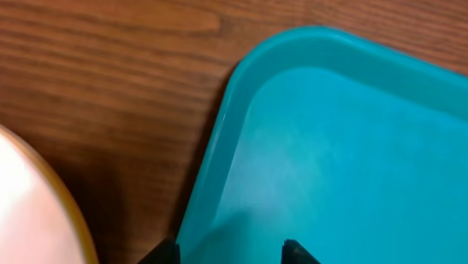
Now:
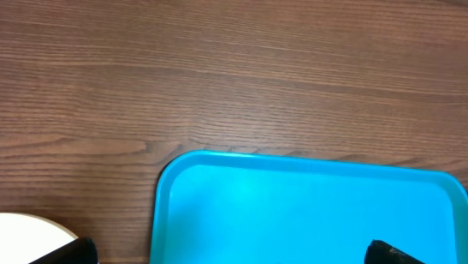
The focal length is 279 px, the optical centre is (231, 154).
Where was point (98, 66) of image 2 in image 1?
out of view
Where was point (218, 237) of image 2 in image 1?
[339, 234]
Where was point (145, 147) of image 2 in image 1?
[218, 27]
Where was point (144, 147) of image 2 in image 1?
[215, 25]
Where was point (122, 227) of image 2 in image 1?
[150, 177]
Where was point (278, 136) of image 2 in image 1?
out of view
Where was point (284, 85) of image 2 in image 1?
out of view
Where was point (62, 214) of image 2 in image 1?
[36, 129]
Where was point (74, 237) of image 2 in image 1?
[40, 173]
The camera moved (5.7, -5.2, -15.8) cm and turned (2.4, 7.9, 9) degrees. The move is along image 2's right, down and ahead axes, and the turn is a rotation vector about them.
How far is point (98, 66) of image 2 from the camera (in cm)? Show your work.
Same point in image 1: out of view, so can't triangulate
Depth by eye ≈ 31.0 cm
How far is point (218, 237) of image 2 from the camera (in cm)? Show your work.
Same point in image 1: (339, 234)
Lens distortion: small
Corrected for the turn = (339, 234) rotated by (-2.4, -7.9, -9) degrees = (309, 228)
Disparity in x = 309 - 218 = 91 px
Pixels from centre = 309 - 231 = 78 px
Depth = (focal length × move right - pixels from centre × move ahead) / disparity = (279 × 5.7 - 78 × (-15.8)) / 91 = (1590.3 - (-1232.4)) / 91 = 2822.7 / 91 = 31.0 cm
